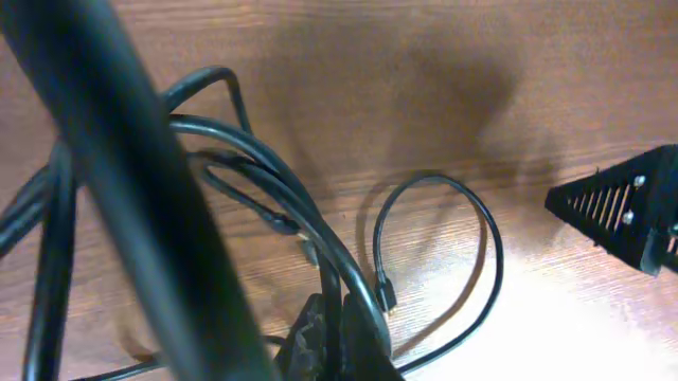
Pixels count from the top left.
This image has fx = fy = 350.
Query: What depth does the camera see the point at (381, 357) at?
[A] 30 millimeters [B] 62 millimeters [C] 127 millimeters [D] 15 millimeters
Result: [B] 62 millimeters
Query: How far is the point at (518, 51) from where the picture was taken?
[A] 538 millimeters [B] 203 millimeters [C] 331 millimeters [D] 125 millimeters
Result: [C] 331 millimeters
Query: From where this photo was taken, how far away is the point at (235, 48)?
[A] 443 millimeters [B] 263 millimeters [C] 745 millimeters
Result: [B] 263 millimeters
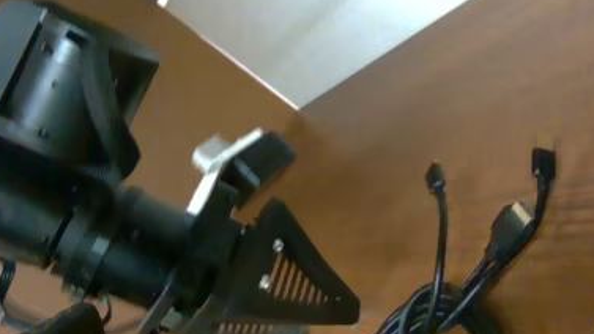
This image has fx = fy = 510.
Query: What depth does the camera see the point at (219, 115) at?
[A] 630 millimeters [B] 1091 millimeters [C] 1886 millimeters [D] 364 millimeters
Result: [B] 1091 millimeters
Query: How far is the point at (446, 315) from where the picture was taken?
[A] 328 millimeters [B] 552 millimeters
Result: [A] 328 millimeters
Query: From where this photo was taken, how far away is the point at (396, 289)?
[A] 421 millimeters [B] 238 millimeters [C] 1316 millimeters [D] 744 millimeters
Result: [A] 421 millimeters
